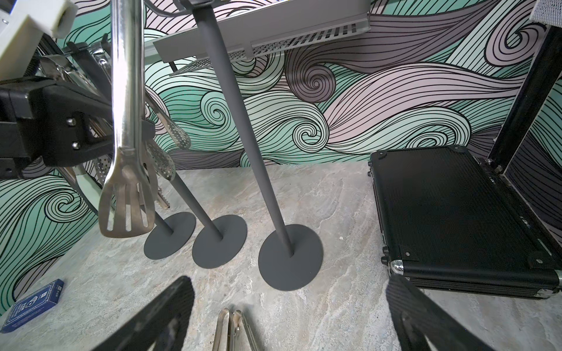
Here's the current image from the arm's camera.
> how far is the hand from the black case @ (465, 238) at the finger tips
Reply in plain English.
About 37.4 cm.
